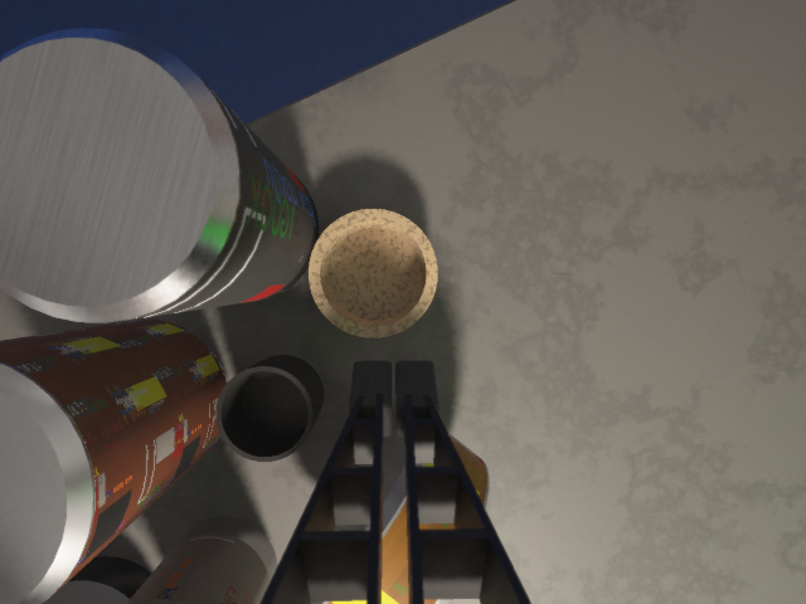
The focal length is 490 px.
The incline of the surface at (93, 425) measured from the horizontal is 90°.
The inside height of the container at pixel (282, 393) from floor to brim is 26 mm.
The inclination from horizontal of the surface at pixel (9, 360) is 88°.
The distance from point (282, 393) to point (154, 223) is 131 mm.
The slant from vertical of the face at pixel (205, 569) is 0°.
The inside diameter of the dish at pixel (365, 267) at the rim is 45 mm.
